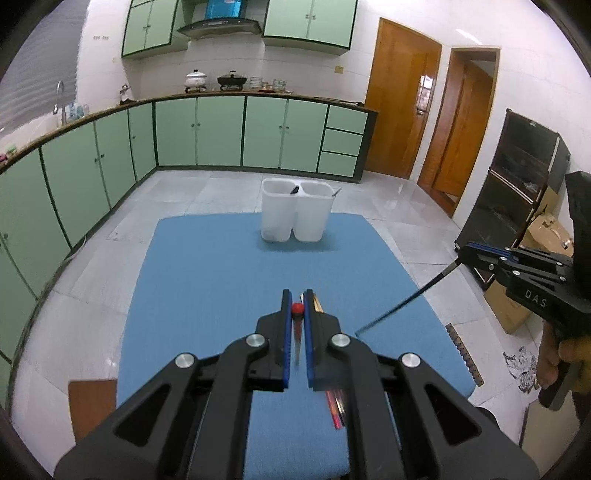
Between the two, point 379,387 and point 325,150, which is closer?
point 379,387

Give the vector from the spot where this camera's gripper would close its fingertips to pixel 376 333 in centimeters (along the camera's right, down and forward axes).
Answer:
(13.8, 12.2, 22.0)

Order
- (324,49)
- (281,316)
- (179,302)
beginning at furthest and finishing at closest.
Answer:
(324,49) → (179,302) → (281,316)

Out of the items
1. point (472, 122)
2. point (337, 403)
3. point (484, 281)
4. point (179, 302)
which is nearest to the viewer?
point (337, 403)

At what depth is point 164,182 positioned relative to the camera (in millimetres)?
1775

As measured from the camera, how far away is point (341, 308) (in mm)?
385

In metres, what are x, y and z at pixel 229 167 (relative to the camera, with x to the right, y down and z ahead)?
(-0.658, -0.731, 2.081)

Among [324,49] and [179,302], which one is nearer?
[179,302]

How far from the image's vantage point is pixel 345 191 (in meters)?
2.053

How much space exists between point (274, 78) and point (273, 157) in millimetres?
962

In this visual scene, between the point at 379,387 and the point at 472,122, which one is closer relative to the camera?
the point at 379,387

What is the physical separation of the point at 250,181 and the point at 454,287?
5.966ft

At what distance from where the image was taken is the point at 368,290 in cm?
42.9

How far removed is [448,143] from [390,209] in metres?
1.562

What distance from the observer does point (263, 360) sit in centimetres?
6.9

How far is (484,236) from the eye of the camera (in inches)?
48.32

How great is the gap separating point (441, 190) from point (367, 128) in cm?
165.4

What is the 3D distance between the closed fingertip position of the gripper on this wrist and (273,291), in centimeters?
27.5

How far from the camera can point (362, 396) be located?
1.91 inches

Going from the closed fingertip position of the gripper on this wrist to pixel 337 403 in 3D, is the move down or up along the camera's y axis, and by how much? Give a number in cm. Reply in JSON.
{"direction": "down", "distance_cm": 18.2}

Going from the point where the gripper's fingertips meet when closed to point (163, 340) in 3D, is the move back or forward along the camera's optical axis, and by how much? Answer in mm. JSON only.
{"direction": "forward", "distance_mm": 151}

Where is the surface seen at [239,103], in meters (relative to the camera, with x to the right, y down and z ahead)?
(-0.508, -1.226, 1.692)

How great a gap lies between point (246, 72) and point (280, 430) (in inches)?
107.05

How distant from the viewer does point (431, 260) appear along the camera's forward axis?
54.43 inches

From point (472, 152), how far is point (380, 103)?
60.72 inches

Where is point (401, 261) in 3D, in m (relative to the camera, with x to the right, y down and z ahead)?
(0.665, 0.124, 1.335)

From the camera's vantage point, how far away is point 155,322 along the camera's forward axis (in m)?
0.302
